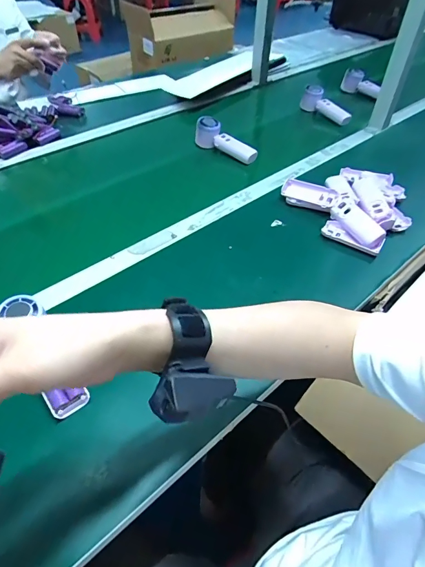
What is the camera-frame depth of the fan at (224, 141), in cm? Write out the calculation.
Edge pixels: (195, 129), (257, 152)
Physical size across the view ≈ 16.2 cm
Size in pixels = √((257 − 195)² + (152 − 129)²) = 66 px
Focal length ≈ 360 px
Depth = focal length × physical size / size in pixels = 360 × 16.2 / 66 = 88.4 cm
